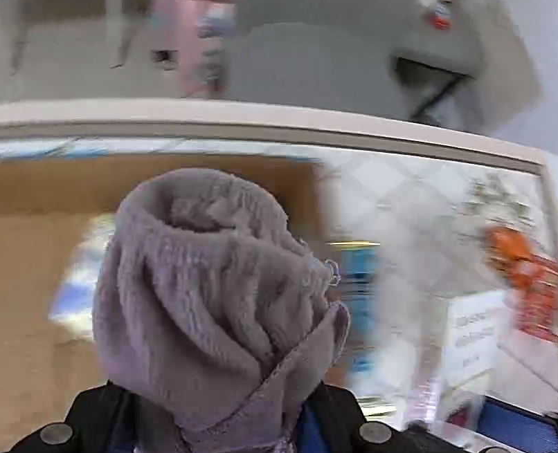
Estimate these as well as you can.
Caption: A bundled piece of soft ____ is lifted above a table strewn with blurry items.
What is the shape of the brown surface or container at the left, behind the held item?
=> Rectangular
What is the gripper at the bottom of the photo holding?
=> A bunched-up purplish-grey cloth
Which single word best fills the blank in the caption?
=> Fabric
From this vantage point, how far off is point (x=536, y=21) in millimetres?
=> 895mm
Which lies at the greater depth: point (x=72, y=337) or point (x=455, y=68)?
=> point (x=455, y=68)
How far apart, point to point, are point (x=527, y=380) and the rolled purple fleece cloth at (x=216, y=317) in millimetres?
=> 559mm
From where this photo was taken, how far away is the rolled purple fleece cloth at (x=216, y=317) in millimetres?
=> 87mm
